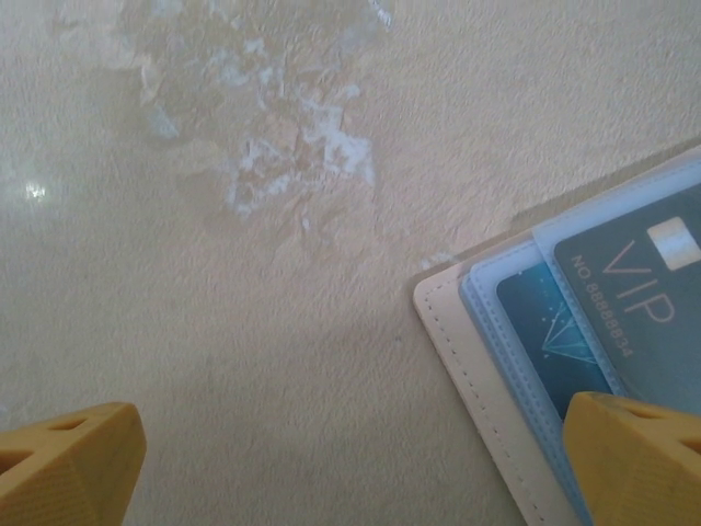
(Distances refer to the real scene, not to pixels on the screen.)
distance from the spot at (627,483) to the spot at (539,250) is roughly two inches
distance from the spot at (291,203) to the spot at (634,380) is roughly four inches
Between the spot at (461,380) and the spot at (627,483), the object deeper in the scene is the spot at (461,380).
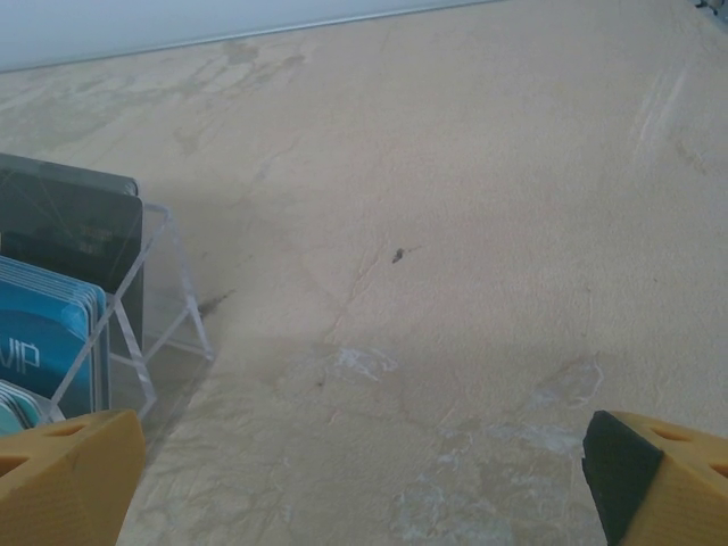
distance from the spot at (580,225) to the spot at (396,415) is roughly five inches
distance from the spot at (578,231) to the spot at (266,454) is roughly six inches
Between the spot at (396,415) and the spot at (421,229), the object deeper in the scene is the spot at (421,229).
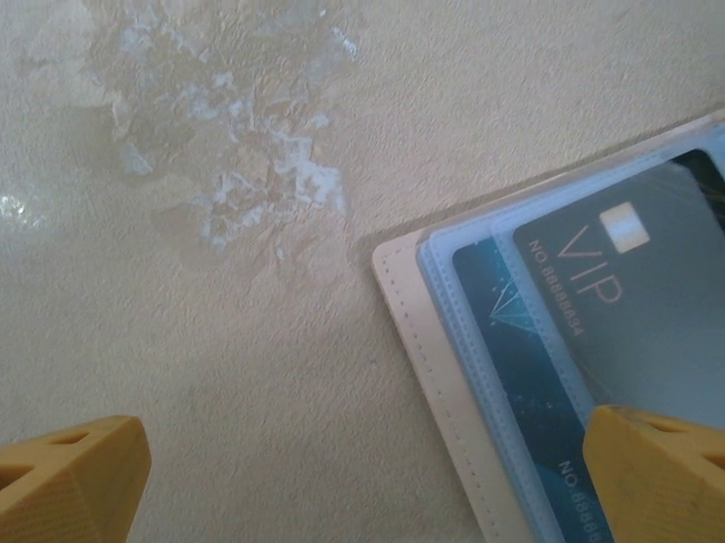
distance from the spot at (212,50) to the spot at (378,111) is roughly two inches
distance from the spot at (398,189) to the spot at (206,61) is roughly three inches
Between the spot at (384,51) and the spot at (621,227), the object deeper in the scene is the spot at (384,51).
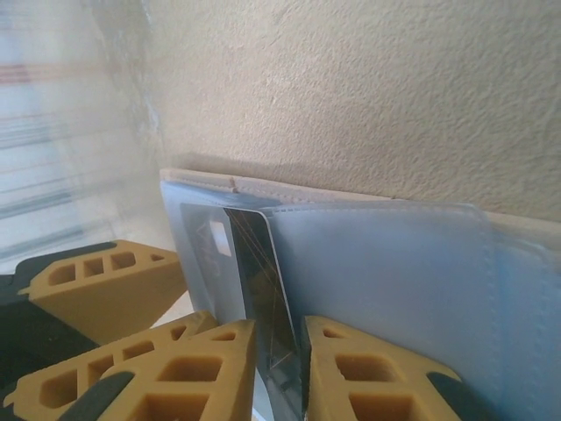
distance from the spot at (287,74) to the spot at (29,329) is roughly six inches
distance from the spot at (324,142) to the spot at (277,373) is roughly three inches
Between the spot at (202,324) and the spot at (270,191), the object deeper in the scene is the spot at (202,324).
